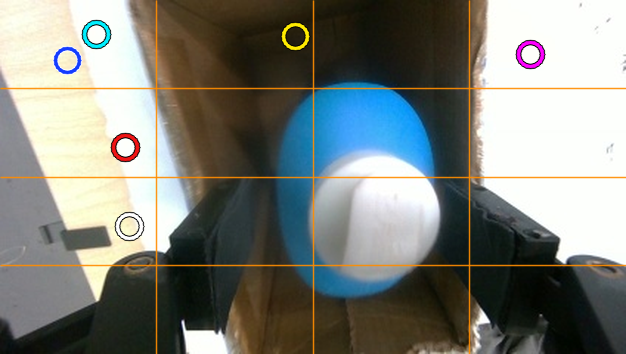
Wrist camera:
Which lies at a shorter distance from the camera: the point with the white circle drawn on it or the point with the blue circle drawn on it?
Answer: The point with the blue circle drawn on it
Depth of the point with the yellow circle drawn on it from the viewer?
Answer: 242 mm
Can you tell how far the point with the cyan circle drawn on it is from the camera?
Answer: 251 mm
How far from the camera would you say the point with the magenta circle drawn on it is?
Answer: 249 mm
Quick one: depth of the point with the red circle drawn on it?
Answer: 275 mm
